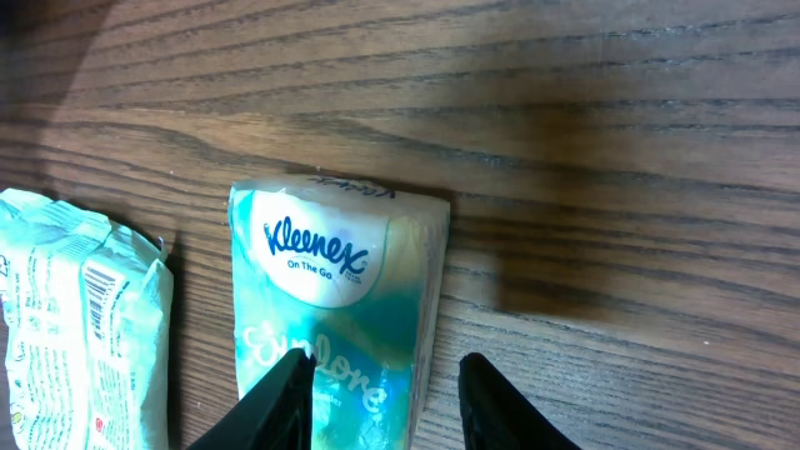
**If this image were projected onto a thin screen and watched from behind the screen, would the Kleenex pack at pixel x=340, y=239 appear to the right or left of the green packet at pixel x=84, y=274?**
Left

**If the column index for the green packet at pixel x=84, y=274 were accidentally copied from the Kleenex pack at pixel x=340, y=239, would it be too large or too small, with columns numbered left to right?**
Too large

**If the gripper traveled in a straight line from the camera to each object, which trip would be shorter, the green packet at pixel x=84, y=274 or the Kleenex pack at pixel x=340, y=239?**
The Kleenex pack

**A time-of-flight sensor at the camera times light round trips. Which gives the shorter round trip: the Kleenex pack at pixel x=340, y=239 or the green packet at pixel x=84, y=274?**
The Kleenex pack

